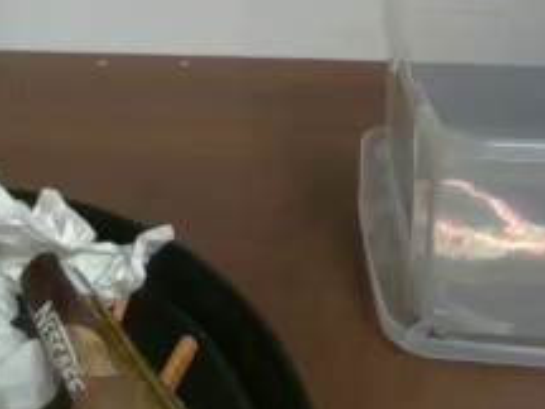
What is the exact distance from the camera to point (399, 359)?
357 mm

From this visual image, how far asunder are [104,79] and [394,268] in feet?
0.933

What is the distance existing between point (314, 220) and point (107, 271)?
5.29 inches

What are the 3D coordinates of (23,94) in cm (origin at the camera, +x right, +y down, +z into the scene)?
(-17.6, -7.8, 56.1)

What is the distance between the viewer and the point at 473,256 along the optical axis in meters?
0.338

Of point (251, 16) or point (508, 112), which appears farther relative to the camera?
point (251, 16)

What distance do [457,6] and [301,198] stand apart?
134mm

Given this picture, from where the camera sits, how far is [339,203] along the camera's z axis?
45.8cm

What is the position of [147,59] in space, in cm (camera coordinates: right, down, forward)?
(-9.7, -11.2, 61.7)

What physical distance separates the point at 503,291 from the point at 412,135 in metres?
0.080

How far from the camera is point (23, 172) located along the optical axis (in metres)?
0.472

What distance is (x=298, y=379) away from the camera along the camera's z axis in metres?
0.314

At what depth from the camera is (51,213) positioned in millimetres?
370

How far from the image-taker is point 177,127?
0.528 m

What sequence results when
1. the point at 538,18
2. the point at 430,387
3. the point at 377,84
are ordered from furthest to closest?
the point at 377,84, the point at 538,18, the point at 430,387

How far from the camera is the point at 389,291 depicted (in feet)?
1.272

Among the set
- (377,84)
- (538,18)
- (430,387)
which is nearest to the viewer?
(430,387)

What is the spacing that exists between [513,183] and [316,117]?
0.818 feet

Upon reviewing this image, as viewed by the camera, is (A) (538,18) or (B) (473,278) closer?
(B) (473,278)

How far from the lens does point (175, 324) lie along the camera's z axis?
35.6 cm

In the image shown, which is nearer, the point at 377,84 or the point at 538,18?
the point at 538,18

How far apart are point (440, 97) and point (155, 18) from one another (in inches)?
9.47

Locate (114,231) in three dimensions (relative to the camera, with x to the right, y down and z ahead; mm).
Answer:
(-77, 12, 392)
